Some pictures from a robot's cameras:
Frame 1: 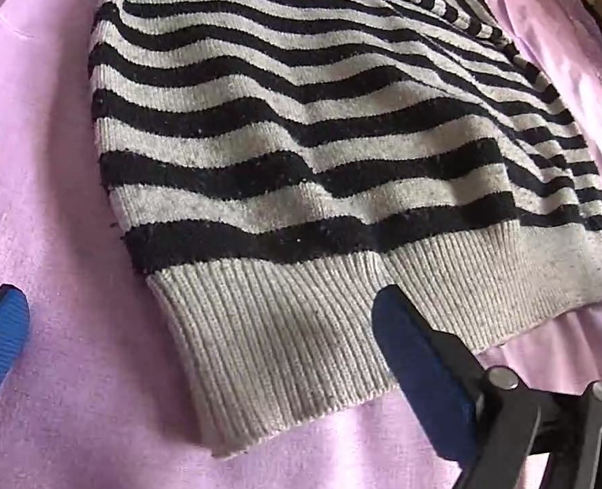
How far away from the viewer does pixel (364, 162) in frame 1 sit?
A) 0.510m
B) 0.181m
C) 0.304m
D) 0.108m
B) 0.181m
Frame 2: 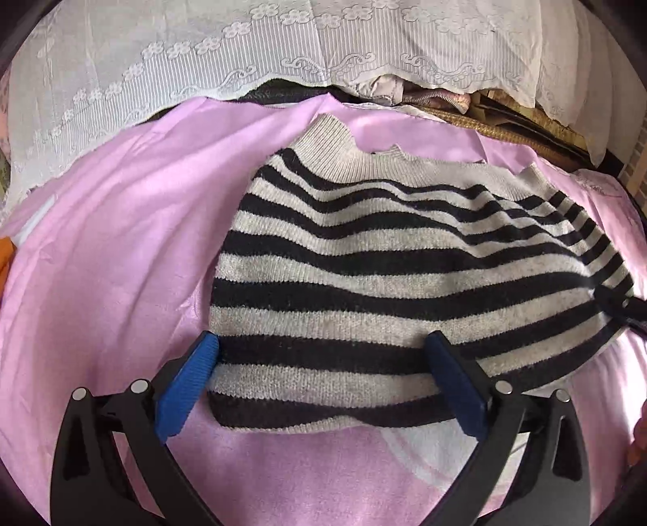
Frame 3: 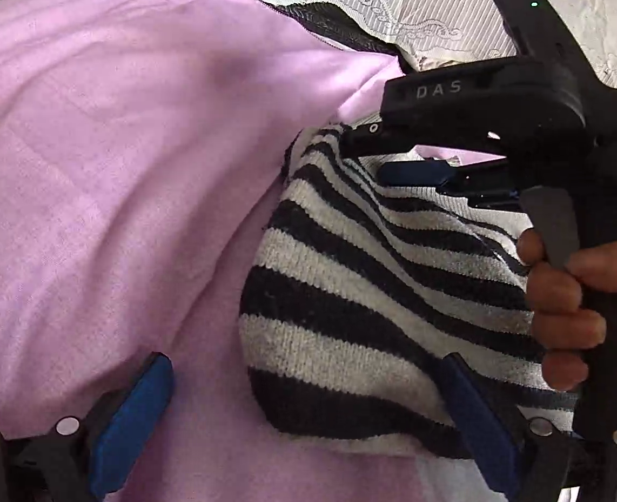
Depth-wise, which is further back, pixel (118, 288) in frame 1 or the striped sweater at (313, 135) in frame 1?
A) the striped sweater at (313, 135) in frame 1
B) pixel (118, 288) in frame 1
A) the striped sweater at (313, 135) in frame 1
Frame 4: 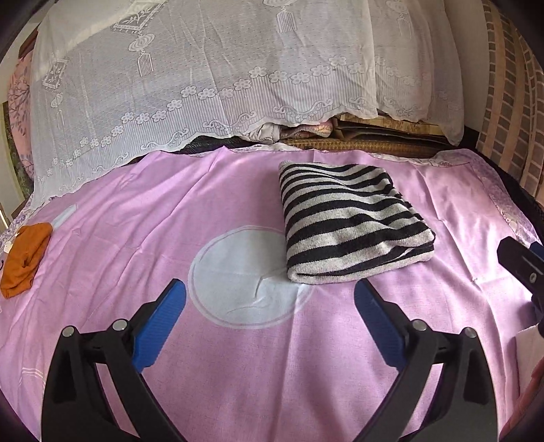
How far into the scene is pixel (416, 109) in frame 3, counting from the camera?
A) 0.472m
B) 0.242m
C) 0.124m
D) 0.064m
C) 0.124m
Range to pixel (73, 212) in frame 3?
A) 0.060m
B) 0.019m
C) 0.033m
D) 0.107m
D) 0.107m
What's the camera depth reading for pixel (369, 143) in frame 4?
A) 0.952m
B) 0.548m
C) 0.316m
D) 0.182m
B) 0.548m
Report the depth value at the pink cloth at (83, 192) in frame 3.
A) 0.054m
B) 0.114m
B) 0.114m
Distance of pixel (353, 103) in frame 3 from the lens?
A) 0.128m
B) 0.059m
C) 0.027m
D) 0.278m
D) 0.278m
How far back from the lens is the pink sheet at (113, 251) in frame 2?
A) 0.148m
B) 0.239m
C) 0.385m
A) 0.148m
